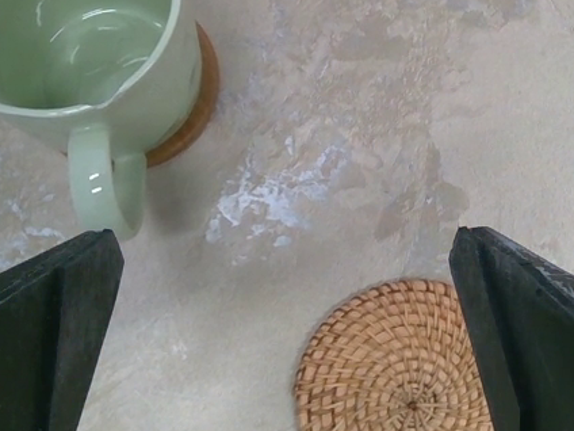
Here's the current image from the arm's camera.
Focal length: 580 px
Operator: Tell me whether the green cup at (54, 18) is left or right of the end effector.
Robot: left
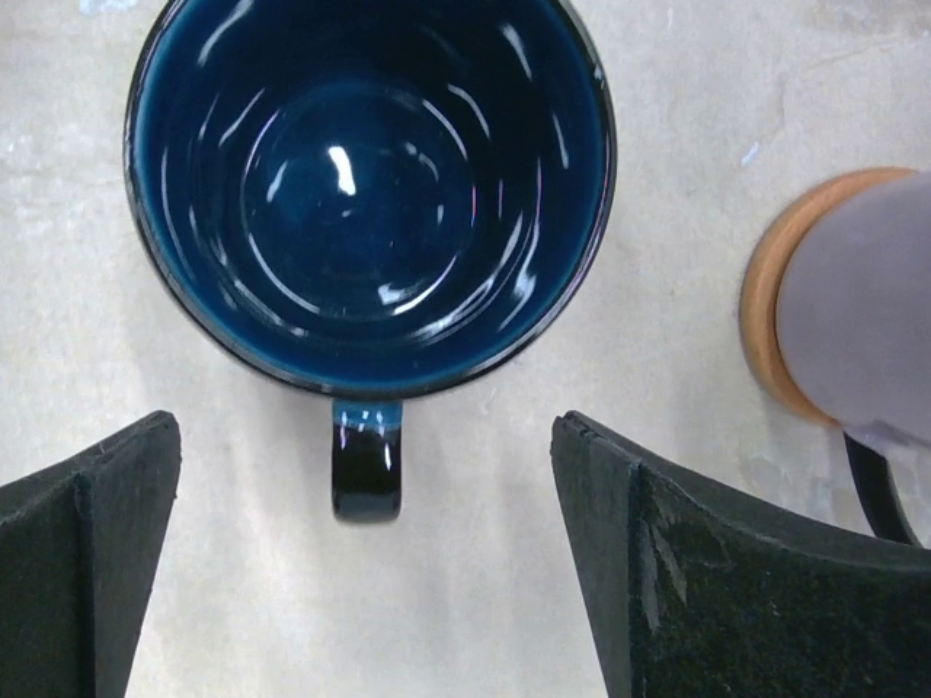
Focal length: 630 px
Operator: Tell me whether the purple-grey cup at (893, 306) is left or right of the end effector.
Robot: right
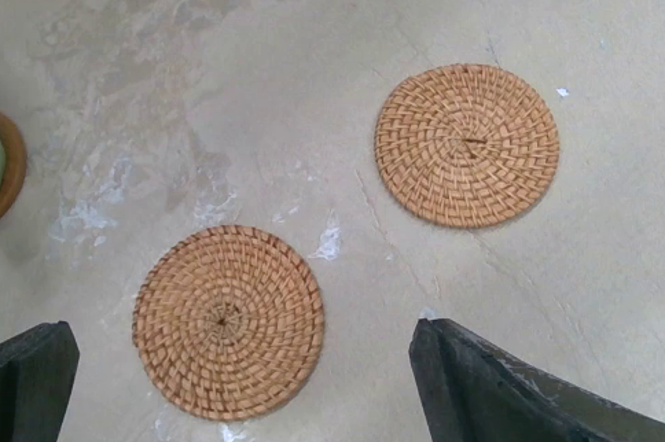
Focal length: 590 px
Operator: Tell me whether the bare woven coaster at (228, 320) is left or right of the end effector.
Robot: left
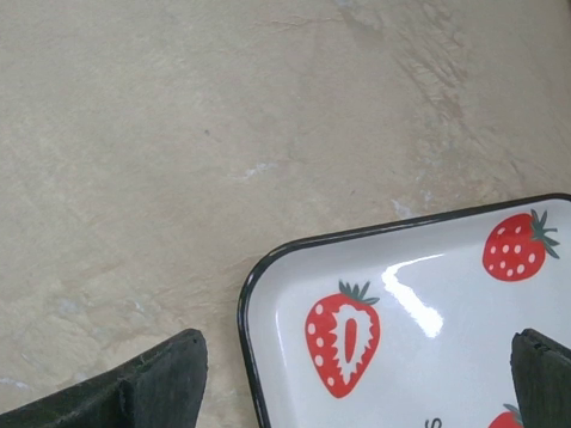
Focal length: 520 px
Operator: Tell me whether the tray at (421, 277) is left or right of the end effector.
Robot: right
